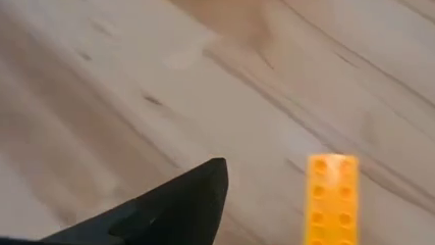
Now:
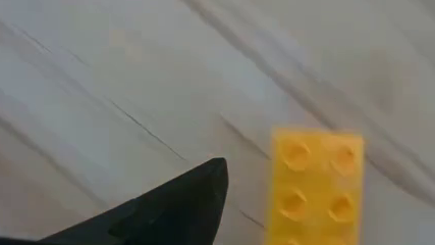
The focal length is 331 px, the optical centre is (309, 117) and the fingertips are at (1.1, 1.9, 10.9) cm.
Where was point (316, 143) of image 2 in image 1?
[330, 159]
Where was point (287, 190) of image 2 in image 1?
[316, 189]
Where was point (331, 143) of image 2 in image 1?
[338, 159]
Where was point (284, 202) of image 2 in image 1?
[314, 197]
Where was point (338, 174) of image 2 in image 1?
[343, 176]
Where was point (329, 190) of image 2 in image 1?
[339, 186]
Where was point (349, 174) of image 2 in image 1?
[349, 174]
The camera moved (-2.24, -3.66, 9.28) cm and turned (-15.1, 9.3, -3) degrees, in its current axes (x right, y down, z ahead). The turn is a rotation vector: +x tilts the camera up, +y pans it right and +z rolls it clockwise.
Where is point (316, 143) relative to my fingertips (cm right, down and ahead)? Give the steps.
Match in image 1: (330, 159)
Lens distortion: small
Without the rotation = (330, 159) rotated by (15.1, -9.3, 3) degrees = (276, 71)
Disparity in y = 71 - 143 = -72 px
Pixels from centre = 71 - 117 = -46 px
Depth = (focal length · move down - pixels from centre · move ahead) / disparity = (331 · (-3.66) - (-46) · 9.28) / (-72) = (-1211.46 - (-426.88)) / (-72) = -784.58 / (-72) = 10.9 cm
Right of the camera = (x - centre x) · depth / focal length = (316 - 309) · 10.9 / 331 = 0.2 cm
Down from the camera = (y - centre y) · depth / focal length = (143 - 117) · 10.9 / 331 = 0.9 cm
From the fingertips = (right, down, depth) - fingertips = (0.2, 0.9, 10.9) - (1.1, 1.9, 10.9) = (-0.9, -1.0, 0.0) cm
Is that point where the fingertips would close? yes
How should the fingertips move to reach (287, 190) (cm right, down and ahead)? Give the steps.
Match in image 1: (316, 189)
Lens distortion: small
Without the rotation = (316, 189) rotated by (15.1, -9.3, 3) degrees = (261, 100)
Disparity in y = 100 - 190 = -90 px
Pixels from centre = 100 - 117 = -17 px
Depth = (focal length · move down - pixels from centre · move ahead) / disparity = (331 · (-3.66) - (-17) · 9.28) / (-90) = (-1211.46 - (-157.76)) / (-90) = -1053.7 / (-90) = 11.7 cm
Right of the camera = (x - centre x) · depth / focal length = (287 - 309) · 11.7 / 331 = -0.8 cm
Down from the camera = (y - centre y) · depth / focal length = (190 - 117) · 11.7 / 331 = 2.6 cm
From the fingertips = (right, down, depth) - fingertips = (-0.8, 2.6, 11.7) - (1.1, 1.9, 10.9) = (-1.9, 0.7, 0.8) cm
Is that point where the fingertips would close? yes
